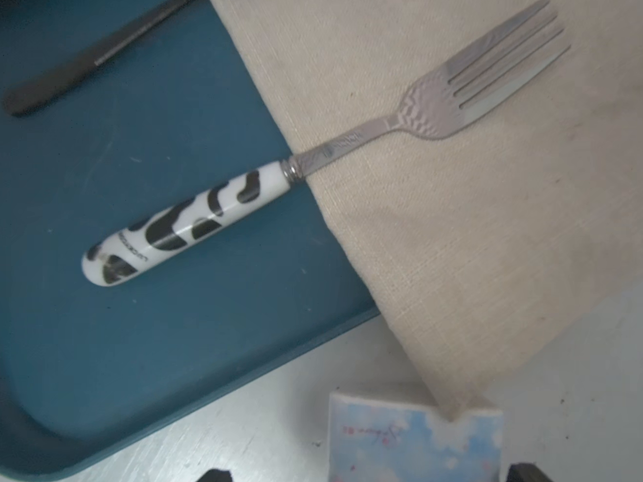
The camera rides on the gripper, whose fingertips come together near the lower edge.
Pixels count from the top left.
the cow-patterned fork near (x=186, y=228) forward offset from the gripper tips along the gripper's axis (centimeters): 5.5
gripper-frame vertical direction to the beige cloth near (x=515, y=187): up
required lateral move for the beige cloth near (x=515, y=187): right
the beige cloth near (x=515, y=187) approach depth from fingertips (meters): 0.060
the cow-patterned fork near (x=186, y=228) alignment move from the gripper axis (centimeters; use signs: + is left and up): 6.3, 5.2
